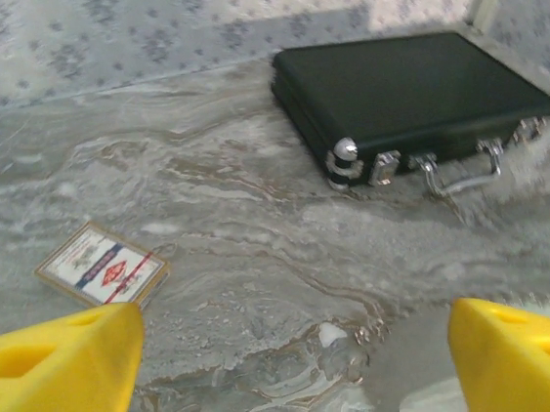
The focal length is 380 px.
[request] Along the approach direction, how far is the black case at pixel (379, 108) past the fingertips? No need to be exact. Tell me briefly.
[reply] 33 centimetres in the pointing direction.
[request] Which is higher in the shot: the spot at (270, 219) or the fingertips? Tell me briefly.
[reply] In the shot, the spot at (270, 219) appears higher than the fingertips.
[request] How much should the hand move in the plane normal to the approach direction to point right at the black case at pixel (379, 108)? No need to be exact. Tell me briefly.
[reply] You'd move 9 centimetres to the right and 4 centimetres down.
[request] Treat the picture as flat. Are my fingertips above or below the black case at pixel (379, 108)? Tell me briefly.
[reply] The fingertips appear below the black case at pixel (379, 108) in the picture.
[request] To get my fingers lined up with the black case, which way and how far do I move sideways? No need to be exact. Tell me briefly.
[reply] About 9 centimetres to the right.
